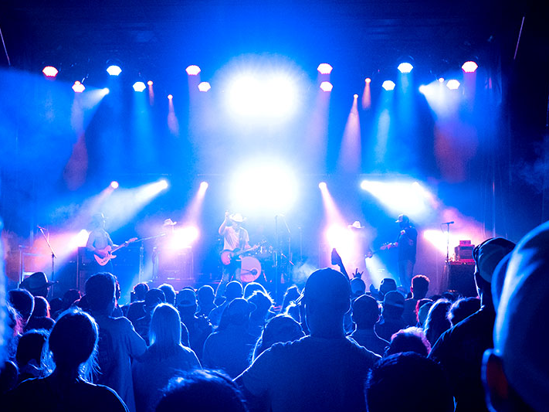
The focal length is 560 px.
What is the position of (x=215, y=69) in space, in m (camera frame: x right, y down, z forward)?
(-1.59, -3.59, 14.93)

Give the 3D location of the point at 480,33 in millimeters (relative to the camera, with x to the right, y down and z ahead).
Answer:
(4641, -3895, 13483)

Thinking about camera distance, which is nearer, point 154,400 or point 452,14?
point 154,400

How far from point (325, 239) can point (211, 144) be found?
196 inches

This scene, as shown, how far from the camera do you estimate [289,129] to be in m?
17.8

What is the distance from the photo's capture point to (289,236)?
58.0 ft

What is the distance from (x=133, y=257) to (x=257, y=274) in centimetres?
367

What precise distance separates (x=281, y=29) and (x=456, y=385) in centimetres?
1150

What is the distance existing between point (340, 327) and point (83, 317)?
141cm

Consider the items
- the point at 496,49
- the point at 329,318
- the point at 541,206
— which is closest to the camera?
the point at 329,318

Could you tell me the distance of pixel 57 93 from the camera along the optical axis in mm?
14144

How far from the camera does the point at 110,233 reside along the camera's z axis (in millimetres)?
18213

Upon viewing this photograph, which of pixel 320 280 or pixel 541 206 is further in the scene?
pixel 541 206

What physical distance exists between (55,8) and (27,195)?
4.27 metres

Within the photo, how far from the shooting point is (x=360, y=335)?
170 inches

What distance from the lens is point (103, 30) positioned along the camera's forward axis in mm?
13165

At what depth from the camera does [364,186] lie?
63.2 ft

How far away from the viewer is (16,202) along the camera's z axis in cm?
1234

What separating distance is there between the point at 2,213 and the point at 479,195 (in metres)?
10.9

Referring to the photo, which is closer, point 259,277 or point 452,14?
point 452,14

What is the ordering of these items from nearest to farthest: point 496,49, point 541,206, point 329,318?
point 329,318, point 541,206, point 496,49

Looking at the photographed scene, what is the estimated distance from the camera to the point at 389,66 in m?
14.7

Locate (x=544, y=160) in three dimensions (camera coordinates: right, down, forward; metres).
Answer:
(4.61, -0.77, 10.22)
